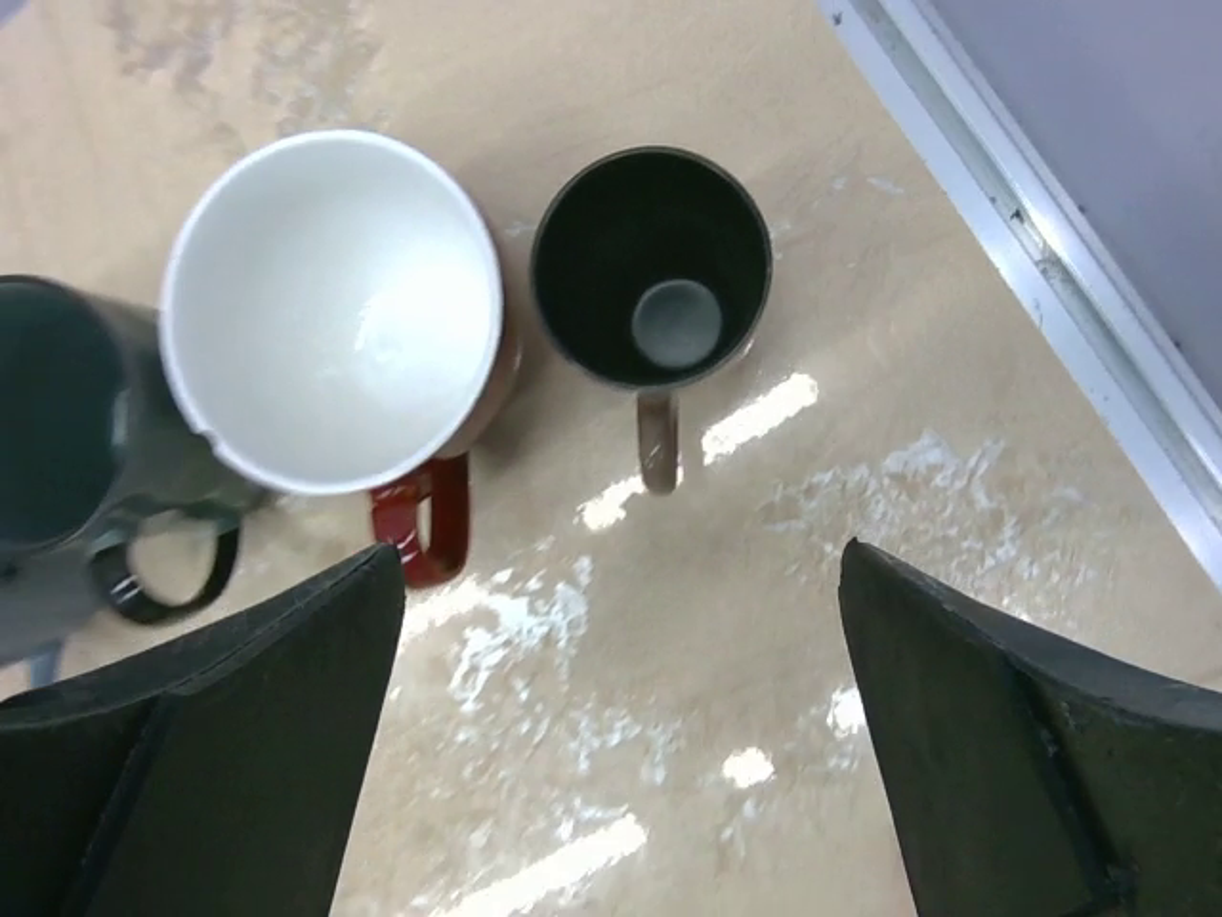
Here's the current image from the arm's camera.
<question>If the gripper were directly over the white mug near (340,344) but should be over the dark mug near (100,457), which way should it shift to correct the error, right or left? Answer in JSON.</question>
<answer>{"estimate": "left"}</answer>
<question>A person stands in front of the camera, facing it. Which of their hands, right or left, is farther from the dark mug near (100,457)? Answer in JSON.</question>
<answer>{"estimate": "left"}</answer>
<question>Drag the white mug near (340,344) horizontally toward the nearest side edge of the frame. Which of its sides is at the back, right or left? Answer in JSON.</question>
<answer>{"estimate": "right"}</answer>
